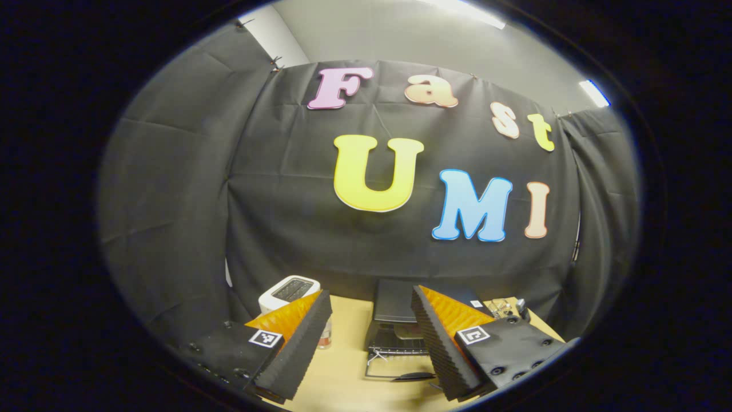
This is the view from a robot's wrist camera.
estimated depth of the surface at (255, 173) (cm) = 69
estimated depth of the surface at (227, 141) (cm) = 59
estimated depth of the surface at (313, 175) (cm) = 69
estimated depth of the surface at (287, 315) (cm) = 9
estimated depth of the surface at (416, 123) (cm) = 65
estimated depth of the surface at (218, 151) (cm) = 56
